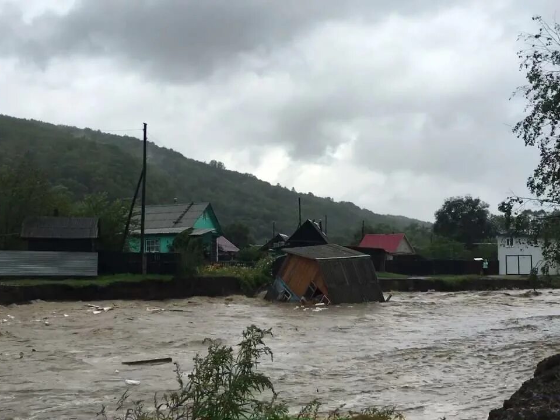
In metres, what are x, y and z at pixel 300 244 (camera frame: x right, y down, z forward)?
(1.59, 2.66, 48.37)

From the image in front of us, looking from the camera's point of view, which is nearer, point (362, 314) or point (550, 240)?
point (550, 240)

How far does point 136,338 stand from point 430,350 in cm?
896

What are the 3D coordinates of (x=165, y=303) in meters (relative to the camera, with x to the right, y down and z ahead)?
(-5.86, 4.81, 32.39)

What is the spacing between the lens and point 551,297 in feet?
132

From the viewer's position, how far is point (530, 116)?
1930cm

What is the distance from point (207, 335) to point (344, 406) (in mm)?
11394

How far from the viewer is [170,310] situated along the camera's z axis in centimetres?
2915

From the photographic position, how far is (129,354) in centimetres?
1609

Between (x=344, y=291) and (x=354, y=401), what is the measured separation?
2288cm

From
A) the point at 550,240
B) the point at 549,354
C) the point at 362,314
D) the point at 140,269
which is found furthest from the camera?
the point at 140,269

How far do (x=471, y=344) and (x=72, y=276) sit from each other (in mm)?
21765

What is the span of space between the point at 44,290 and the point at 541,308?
24382 millimetres

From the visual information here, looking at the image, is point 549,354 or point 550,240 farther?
point 550,240

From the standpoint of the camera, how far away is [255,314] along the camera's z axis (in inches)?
1127

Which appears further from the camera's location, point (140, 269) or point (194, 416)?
point (140, 269)

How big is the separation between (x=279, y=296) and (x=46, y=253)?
40.7ft

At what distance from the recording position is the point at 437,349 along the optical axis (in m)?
17.6

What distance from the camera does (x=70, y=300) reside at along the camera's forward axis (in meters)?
29.8

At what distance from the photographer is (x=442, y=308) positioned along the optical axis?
32.6m

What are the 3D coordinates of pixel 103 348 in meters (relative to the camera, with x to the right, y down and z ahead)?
(-4.84, 3.80, 17.29)

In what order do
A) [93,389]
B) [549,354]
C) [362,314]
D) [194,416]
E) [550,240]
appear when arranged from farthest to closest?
1. [362,314]
2. [550,240]
3. [549,354]
4. [93,389]
5. [194,416]

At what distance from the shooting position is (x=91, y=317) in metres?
25.0
